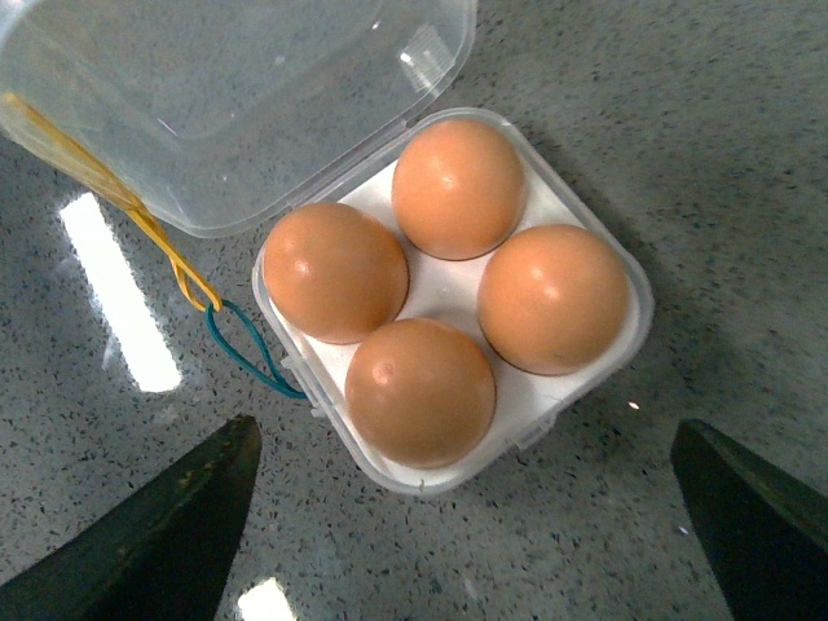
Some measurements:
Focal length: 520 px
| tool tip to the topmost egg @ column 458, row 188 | 3 in |
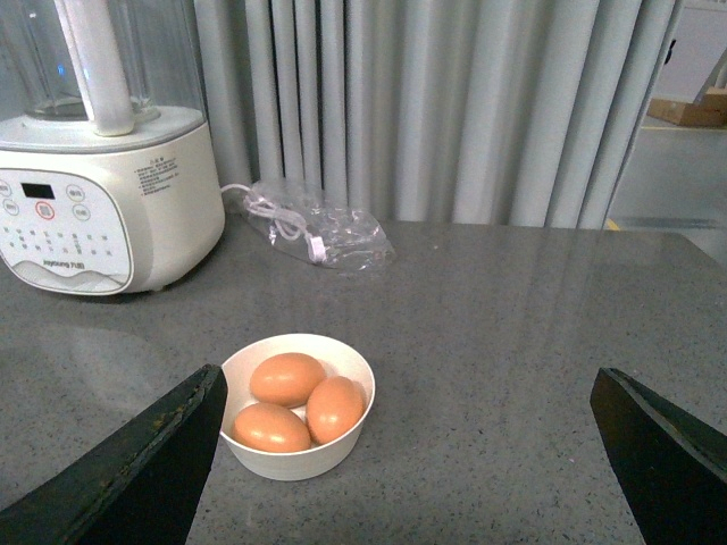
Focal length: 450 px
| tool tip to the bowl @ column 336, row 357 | 11 in |
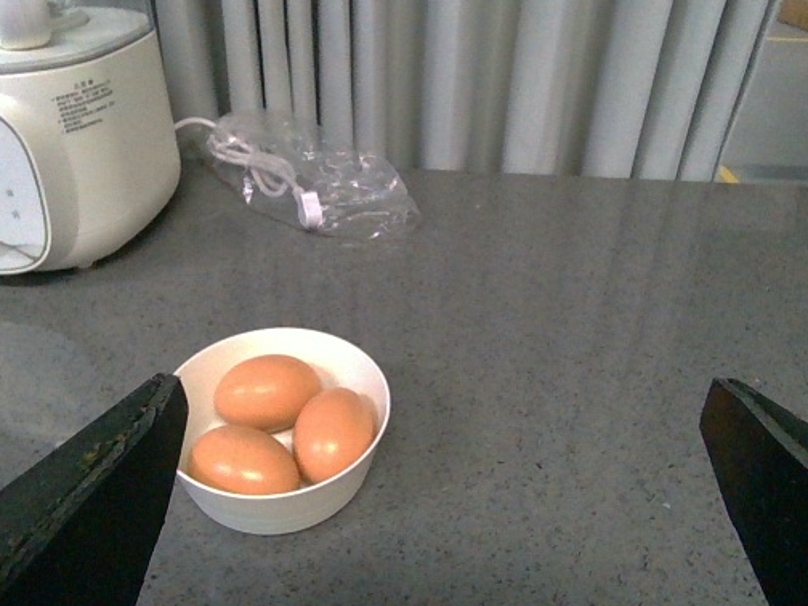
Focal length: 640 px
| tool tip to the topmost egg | 10 in |
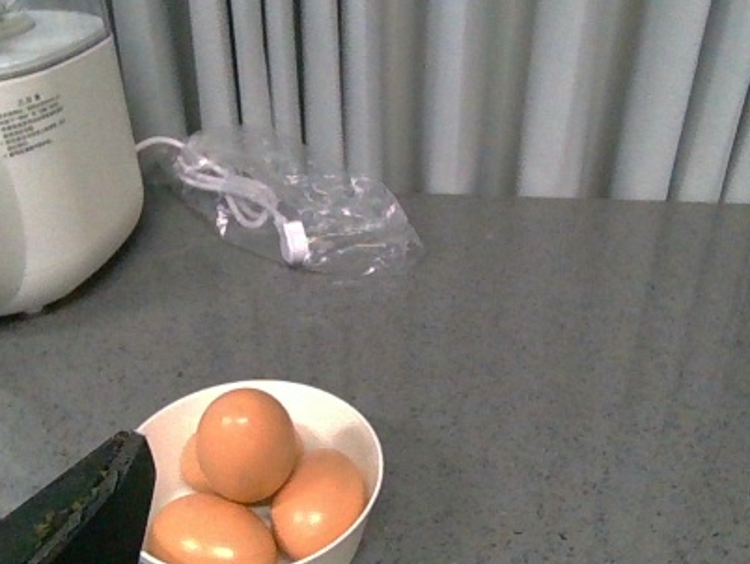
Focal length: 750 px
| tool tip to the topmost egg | 9 in |
